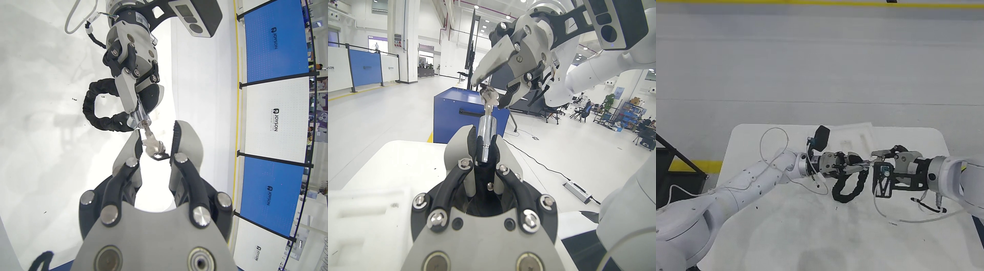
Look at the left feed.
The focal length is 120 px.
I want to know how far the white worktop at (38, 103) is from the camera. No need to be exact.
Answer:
~30 cm
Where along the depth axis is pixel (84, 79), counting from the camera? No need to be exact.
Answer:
~36 cm
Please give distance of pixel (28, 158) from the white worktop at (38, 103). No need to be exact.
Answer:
~15 cm
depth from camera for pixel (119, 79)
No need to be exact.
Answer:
~16 cm
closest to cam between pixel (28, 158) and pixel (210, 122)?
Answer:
pixel (28, 158)
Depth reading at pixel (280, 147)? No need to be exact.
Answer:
~226 cm
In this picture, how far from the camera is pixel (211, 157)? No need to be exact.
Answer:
~201 cm
